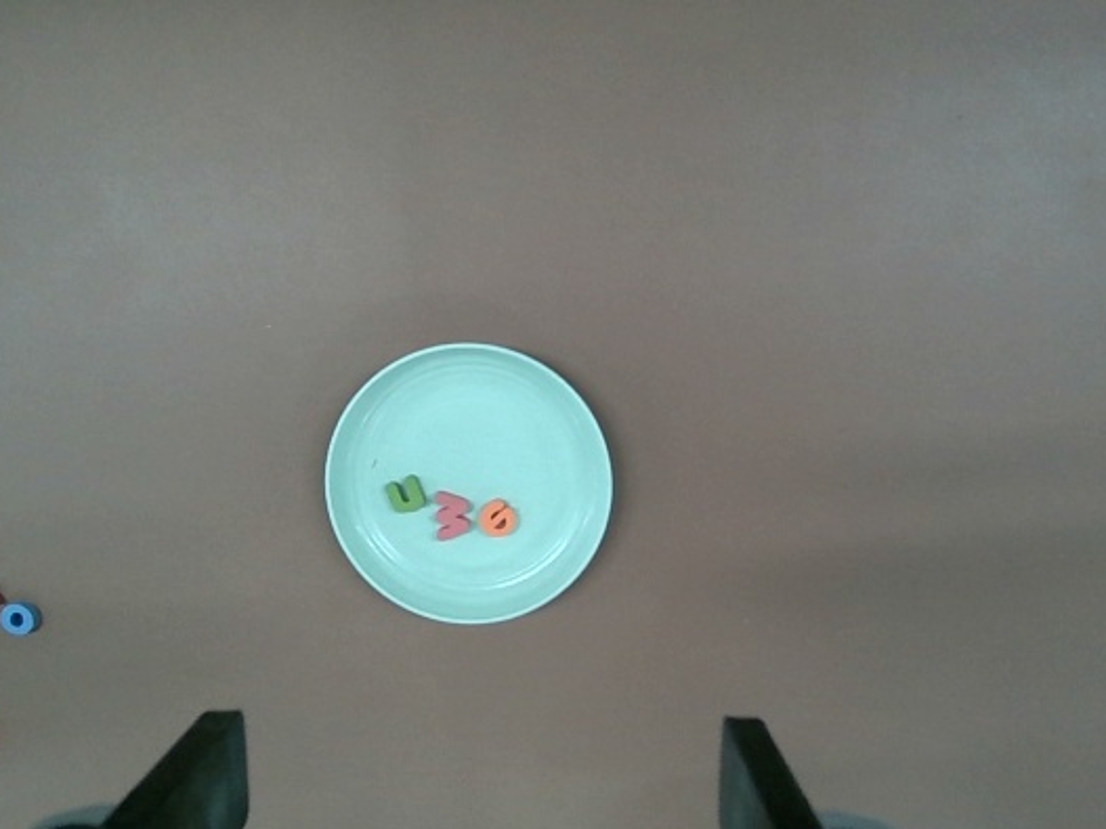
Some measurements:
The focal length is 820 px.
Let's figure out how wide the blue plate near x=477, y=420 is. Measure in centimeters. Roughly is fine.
The estimated width of the blue plate near x=477, y=420 is 20 centimeters.
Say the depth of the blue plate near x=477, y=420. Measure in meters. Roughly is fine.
The camera sees the blue plate near x=477, y=420 at a depth of 0.57 meters.
